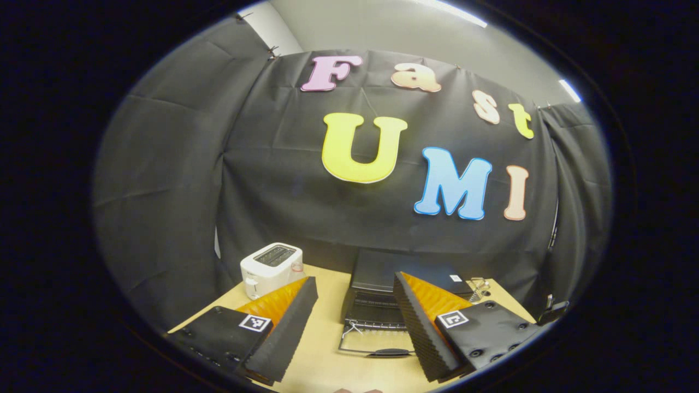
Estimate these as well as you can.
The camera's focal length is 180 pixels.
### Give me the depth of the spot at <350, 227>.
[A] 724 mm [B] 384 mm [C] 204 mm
A

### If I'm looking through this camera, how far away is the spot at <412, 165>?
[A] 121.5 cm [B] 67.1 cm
B

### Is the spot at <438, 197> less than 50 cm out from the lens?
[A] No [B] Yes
A

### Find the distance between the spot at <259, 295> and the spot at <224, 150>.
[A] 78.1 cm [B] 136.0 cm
A

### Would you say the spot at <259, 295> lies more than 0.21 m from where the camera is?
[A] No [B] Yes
B

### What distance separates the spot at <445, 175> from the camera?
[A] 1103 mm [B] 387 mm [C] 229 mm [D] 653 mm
D

